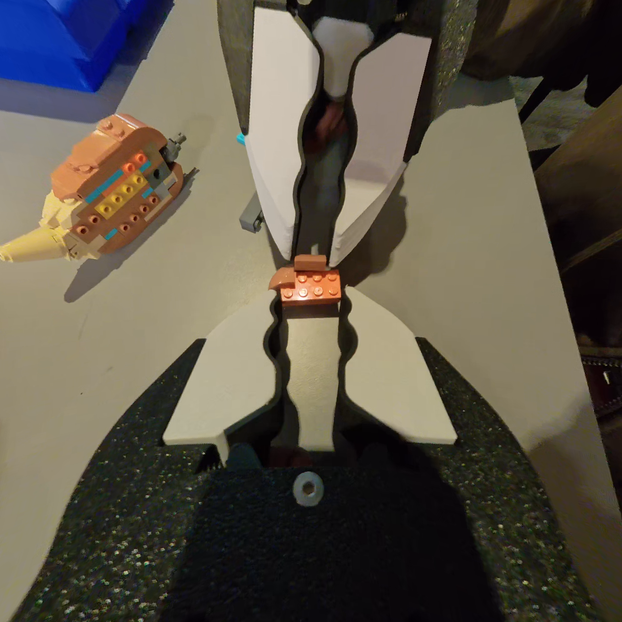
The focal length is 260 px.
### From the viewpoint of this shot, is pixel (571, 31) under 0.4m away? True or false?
true

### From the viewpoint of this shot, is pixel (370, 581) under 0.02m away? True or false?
false

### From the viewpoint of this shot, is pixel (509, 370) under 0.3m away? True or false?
true

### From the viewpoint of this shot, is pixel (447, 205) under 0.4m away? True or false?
true

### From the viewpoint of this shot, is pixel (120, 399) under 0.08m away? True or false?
false

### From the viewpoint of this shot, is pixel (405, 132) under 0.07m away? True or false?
false

